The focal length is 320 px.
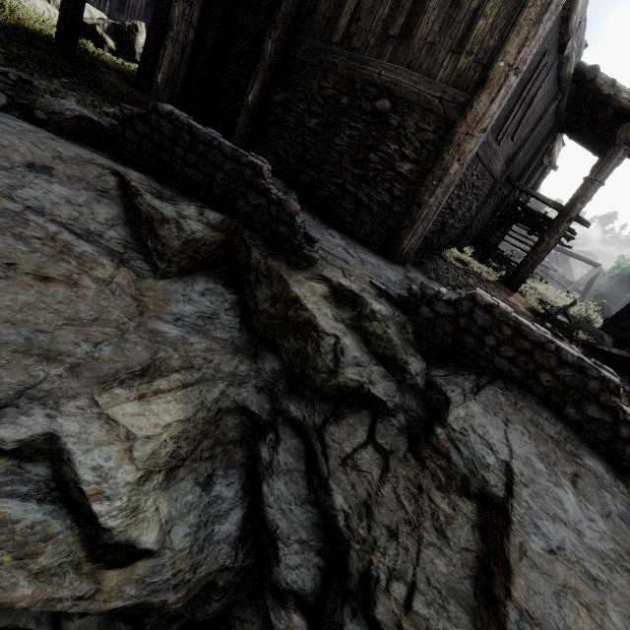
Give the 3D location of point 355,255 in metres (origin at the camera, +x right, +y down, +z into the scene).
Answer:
(0.70, -1.01, 5.36)

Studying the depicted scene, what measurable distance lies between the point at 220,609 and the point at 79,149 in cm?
548

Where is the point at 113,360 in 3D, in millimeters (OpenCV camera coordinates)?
(-1797, 409, 2812)

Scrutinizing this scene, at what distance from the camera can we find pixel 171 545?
278 cm

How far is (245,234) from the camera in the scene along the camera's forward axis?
4.14 metres

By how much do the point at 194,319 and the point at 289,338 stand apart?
3.73ft

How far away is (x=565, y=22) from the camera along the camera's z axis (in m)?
5.77

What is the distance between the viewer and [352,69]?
6246mm

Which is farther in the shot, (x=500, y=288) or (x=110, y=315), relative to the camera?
(x=500, y=288)

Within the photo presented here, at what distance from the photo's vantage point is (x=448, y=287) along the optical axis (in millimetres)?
6621

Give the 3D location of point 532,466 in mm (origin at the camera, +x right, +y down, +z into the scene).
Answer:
(2291, 1595, 3324)

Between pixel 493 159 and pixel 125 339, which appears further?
pixel 493 159

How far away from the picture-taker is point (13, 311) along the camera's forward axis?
2.44 m

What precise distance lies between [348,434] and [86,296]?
3.04 metres

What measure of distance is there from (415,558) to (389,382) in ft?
5.71

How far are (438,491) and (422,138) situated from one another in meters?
5.66

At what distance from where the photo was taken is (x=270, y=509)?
3.40 metres

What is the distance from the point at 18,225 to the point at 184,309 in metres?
1.54

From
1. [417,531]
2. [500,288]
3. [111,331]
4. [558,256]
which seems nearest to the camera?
[111,331]

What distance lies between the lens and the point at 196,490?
317 centimetres

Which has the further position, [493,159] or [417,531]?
[493,159]

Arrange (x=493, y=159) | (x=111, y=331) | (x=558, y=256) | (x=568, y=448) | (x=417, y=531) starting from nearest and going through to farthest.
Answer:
1. (x=111, y=331)
2. (x=417, y=531)
3. (x=568, y=448)
4. (x=493, y=159)
5. (x=558, y=256)

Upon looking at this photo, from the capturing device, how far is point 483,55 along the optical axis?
16.7ft
